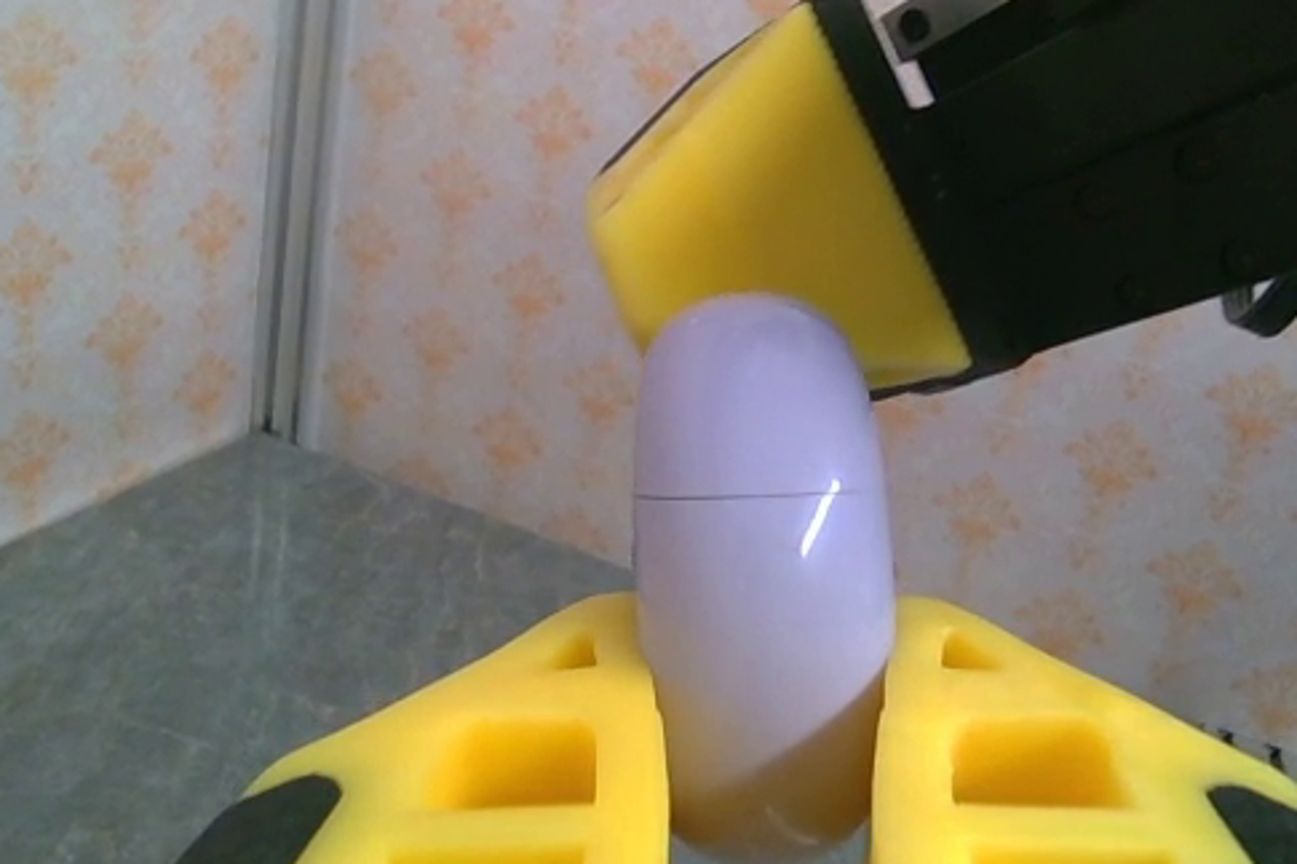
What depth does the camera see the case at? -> Around 72 millimetres.
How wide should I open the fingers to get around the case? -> About 19 millimetres.
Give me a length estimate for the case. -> Roughly 41 millimetres.
